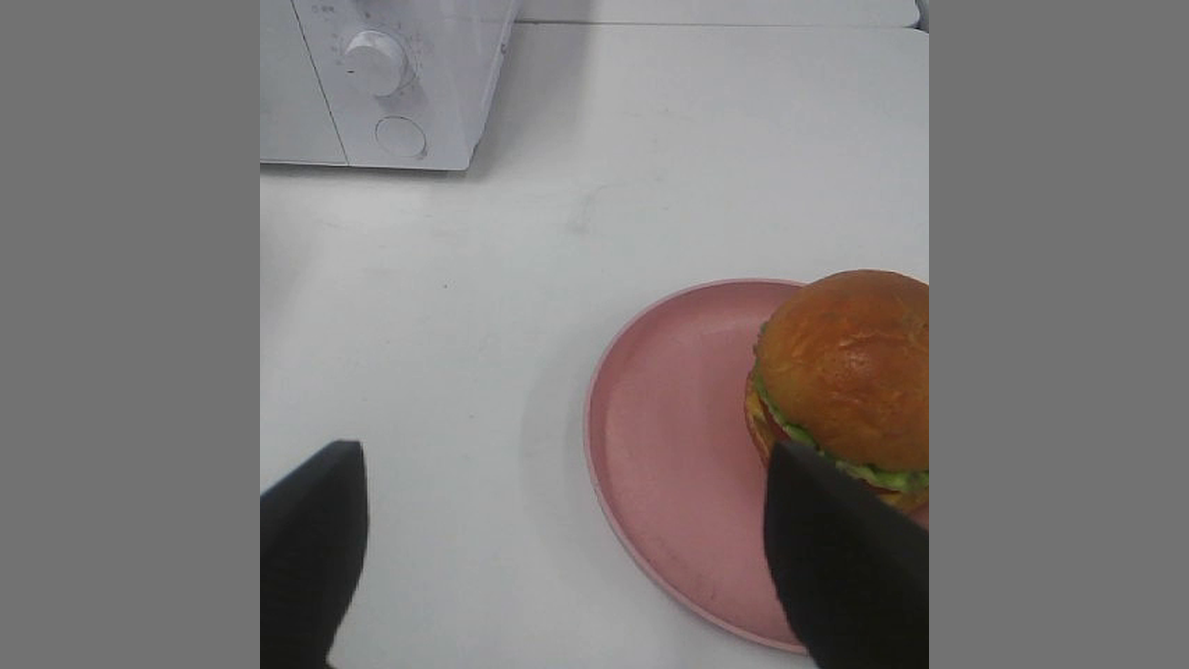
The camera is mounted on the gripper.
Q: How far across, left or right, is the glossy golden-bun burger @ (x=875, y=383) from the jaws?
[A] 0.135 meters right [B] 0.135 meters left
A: A
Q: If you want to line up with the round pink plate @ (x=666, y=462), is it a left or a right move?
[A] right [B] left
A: A
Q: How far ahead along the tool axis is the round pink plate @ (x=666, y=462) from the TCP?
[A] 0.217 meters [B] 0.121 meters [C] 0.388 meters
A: A
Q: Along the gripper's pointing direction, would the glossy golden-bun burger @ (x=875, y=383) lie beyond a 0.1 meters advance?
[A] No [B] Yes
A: B
